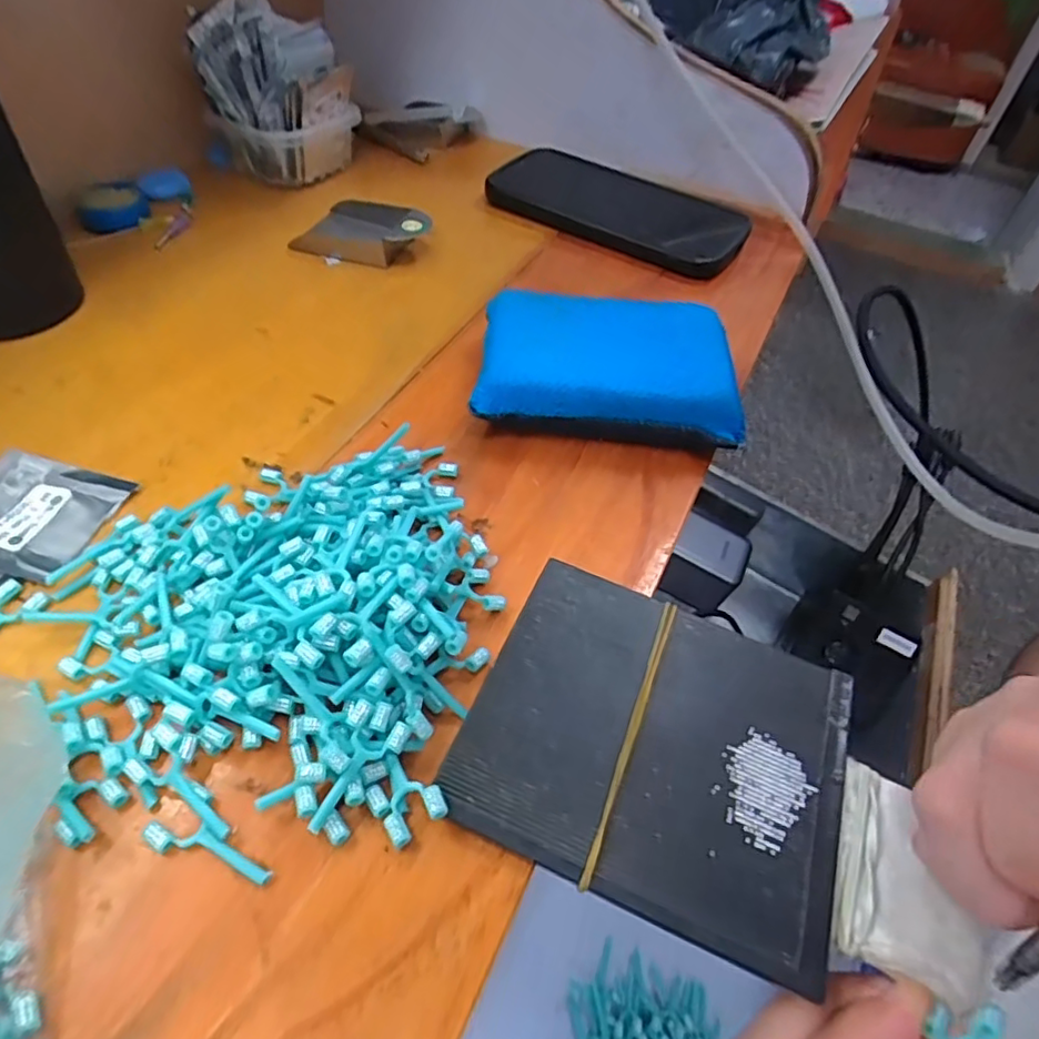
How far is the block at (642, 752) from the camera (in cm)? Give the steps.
Endpoints: (439, 768), (829, 963)
Actual size ~ 13.1 cm
Size in the image = sqrt((829 - 439)**2 + (963 - 768)**2) = 436 px
Focal length ~ 660 px
Depth = focal length * actual size / size in the image = 660 * 13.1 / 436 = 19.8 cm
